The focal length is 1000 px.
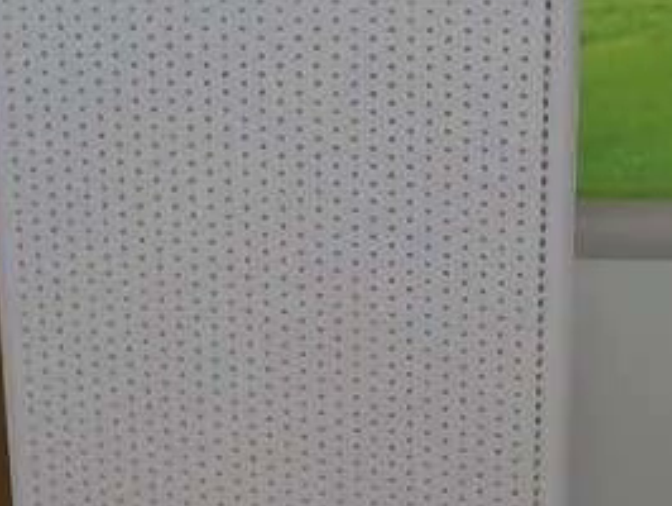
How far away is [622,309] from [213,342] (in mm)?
669

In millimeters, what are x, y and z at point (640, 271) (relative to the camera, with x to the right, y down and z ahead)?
(433, 24, 1383)

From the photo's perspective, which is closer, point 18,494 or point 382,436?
point 382,436

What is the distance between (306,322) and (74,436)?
0.264m

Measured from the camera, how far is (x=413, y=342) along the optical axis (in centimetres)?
93.2

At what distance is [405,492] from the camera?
945 millimetres

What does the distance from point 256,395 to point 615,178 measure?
66.8 cm

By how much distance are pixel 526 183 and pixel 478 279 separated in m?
0.098

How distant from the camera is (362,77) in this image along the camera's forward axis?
3.031ft

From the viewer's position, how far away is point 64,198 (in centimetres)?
100.0

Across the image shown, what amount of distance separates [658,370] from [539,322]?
1.861ft

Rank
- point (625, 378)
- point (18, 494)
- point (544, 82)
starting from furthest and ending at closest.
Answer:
point (625, 378), point (18, 494), point (544, 82)

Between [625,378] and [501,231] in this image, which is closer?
[501,231]

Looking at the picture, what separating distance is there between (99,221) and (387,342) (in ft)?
0.963

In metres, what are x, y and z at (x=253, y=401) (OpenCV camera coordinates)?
(-0.077, 0.143, 0.974)

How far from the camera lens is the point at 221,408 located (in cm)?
98.3

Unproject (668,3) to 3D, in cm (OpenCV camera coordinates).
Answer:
(45.4, -34.3, 134.9)

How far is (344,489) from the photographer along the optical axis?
95.9 centimetres

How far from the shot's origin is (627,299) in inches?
54.76

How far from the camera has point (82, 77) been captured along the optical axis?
985 millimetres

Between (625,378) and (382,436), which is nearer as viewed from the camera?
(382,436)

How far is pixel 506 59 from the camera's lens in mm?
892

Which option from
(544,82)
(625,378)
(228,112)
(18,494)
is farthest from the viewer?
(625,378)
